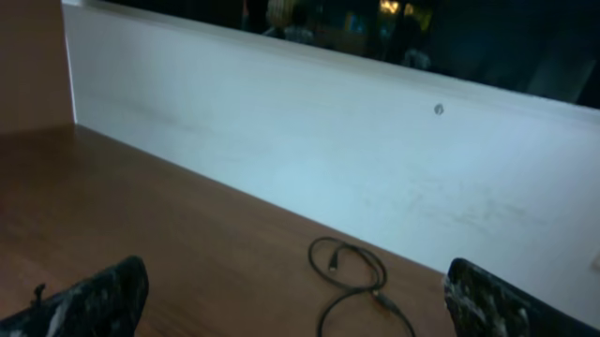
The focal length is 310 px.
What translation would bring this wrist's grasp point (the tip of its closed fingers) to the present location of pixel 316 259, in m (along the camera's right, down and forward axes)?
(0.039, 0.153, 0.522)

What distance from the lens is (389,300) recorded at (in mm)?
544

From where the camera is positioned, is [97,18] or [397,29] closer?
[397,29]

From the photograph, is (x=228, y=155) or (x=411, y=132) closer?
(x=411, y=132)

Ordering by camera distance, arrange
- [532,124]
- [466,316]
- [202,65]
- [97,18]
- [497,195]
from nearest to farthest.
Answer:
[466,316], [532,124], [497,195], [202,65], [97,18]

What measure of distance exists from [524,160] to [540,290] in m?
0.267

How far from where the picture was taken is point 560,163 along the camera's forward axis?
52.6cm

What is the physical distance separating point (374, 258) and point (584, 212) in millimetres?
380

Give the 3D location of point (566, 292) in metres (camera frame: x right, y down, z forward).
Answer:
(0.512, 0.239, 0.574)

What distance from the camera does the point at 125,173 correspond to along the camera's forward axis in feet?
2.546

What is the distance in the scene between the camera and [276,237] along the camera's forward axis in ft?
2.167

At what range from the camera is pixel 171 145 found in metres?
0.872

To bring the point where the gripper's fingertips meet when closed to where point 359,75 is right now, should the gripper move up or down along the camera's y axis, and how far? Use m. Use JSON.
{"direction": "up", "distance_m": 0.222}

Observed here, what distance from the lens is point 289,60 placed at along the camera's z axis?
66.7 centimetres

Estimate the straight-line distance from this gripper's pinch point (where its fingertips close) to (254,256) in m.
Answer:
0.520

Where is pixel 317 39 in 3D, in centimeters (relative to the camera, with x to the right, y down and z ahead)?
(4.4, -28.3, 67.4)

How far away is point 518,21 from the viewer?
0.528 meters

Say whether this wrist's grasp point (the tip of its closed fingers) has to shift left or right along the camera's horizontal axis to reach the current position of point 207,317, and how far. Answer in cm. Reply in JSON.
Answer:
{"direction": "left", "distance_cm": 13.2}

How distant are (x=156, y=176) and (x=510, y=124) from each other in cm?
80.2

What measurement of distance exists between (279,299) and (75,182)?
1.821ft

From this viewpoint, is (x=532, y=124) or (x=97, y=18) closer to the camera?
(x=532, y=124)

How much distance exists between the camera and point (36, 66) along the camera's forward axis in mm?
859

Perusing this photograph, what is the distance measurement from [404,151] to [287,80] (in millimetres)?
297

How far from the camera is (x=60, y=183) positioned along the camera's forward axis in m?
0.684

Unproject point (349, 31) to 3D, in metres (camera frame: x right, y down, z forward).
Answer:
(0.110, -0.289, 0.644)

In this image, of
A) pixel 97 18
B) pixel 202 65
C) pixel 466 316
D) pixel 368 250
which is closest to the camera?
pixel 466 316

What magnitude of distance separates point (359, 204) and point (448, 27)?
398 mm
